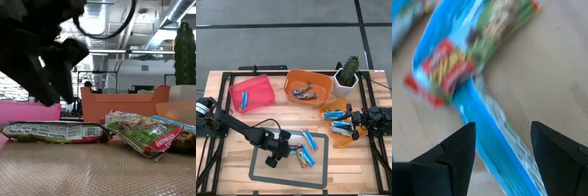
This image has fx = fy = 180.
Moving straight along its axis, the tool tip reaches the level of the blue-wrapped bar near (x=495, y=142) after one inch.
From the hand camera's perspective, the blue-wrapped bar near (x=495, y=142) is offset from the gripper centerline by one inch down.
